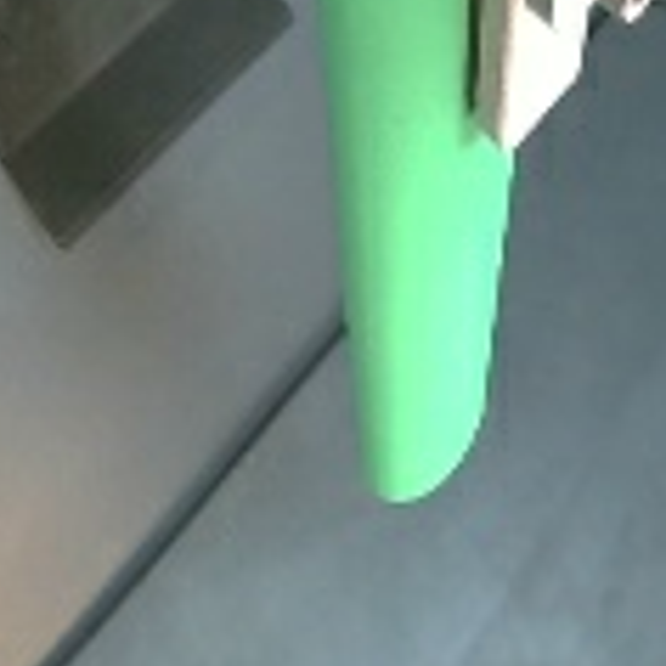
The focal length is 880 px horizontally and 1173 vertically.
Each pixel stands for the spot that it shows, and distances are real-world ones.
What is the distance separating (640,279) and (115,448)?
0.882 ft

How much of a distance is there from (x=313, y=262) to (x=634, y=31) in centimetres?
22.4

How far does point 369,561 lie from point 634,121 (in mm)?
236

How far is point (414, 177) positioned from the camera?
0.147m

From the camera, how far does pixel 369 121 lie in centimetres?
14.0

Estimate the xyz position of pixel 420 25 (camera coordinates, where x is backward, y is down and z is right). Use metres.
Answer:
(-0.122, -0.033, 0.012)

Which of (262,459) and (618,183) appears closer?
(262,459)

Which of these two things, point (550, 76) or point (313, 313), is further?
point (313, 313)

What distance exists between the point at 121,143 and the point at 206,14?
0.058 meters

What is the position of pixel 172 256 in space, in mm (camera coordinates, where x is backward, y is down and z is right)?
(-404, -27, -72)

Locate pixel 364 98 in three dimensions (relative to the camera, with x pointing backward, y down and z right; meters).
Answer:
(-0.137, -0.028, 0.005)

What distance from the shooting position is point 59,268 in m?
0.380

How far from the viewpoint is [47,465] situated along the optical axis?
1.292ft

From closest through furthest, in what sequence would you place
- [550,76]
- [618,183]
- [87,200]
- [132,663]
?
[550,76], [87,200], [132,663], [618,183]

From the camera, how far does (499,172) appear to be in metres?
0.156

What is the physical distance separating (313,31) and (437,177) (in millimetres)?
286

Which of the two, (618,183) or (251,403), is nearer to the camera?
(251,403)

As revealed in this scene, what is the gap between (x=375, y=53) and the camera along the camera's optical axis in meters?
0.128

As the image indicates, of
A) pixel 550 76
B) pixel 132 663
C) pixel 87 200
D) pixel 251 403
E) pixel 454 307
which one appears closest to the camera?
pixel 550 76

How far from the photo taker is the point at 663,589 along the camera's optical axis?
414 millimetres

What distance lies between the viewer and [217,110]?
402mm

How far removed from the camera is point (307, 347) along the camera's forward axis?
44.8 centimetres

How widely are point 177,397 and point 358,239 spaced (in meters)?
0.264
